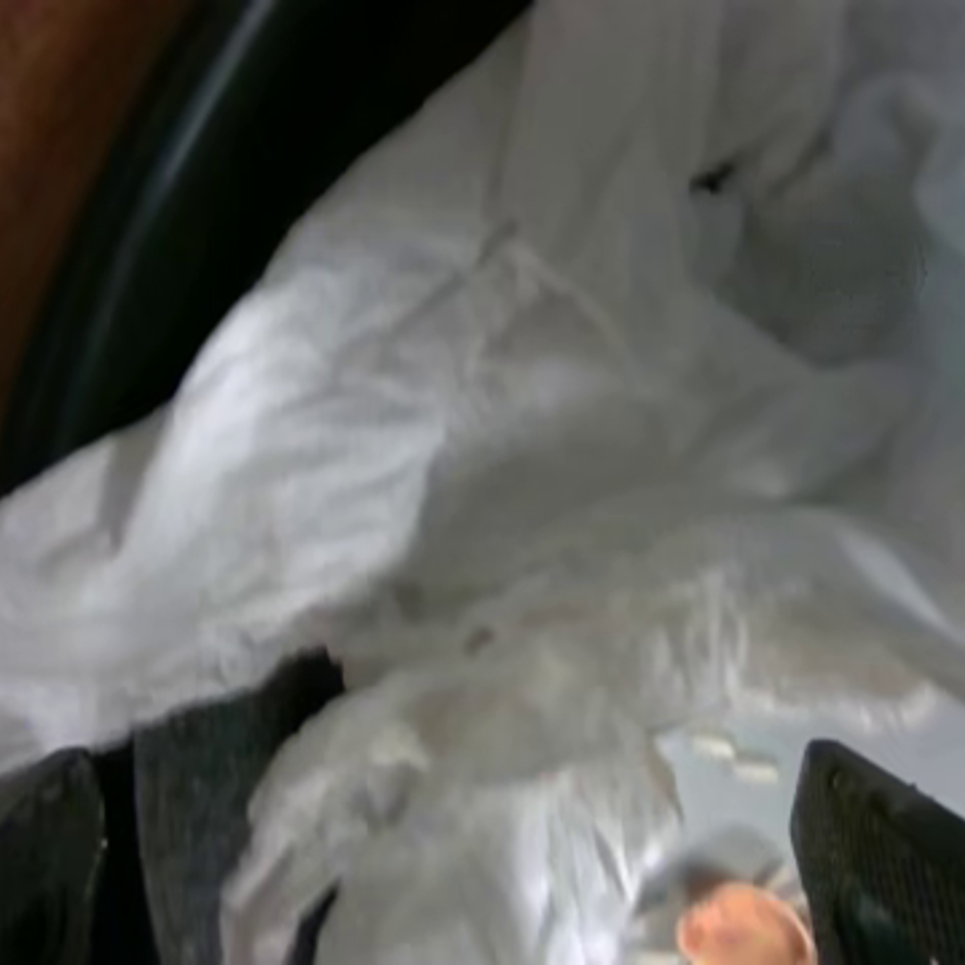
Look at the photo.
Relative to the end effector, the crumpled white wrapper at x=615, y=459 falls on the right.
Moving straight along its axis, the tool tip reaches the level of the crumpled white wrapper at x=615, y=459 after 0.027 m.
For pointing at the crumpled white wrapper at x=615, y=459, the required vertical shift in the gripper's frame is up.
